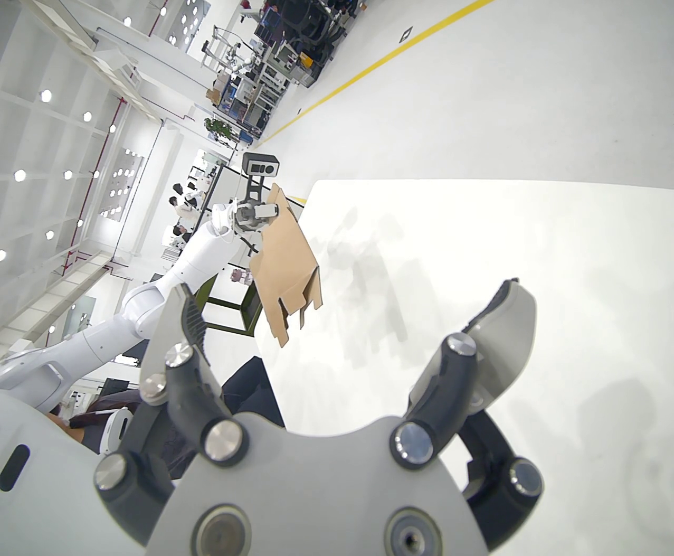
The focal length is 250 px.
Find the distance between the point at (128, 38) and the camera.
About 3.92 meters.
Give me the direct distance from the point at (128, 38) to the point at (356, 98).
About 5.15 meters.
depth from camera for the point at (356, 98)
About 2.48 meters.
